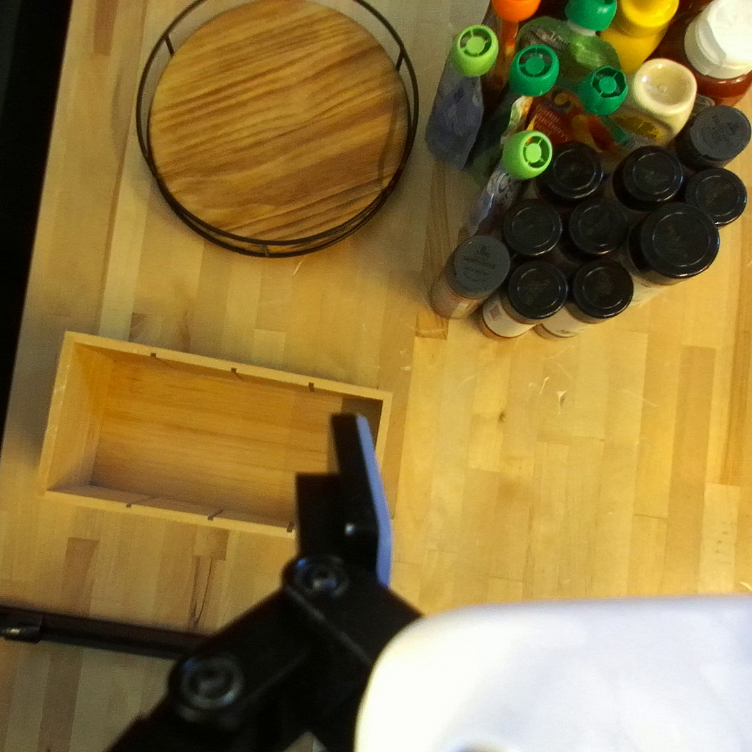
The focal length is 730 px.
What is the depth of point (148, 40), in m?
0.684
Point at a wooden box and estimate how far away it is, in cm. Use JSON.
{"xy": [187, 432], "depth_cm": 63.9}
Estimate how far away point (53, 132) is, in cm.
68.2
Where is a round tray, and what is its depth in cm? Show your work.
Location: (276, 103)
Edge pixels: (136, 128), (416, 128)
Apparent size = 416 − 136 = 280 px
True size ≈ 24.7 cm
Depth = focal length × true size / apparent size = 730 × 24.7 / 280 = 64.4 cm
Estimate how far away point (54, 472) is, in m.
0.551
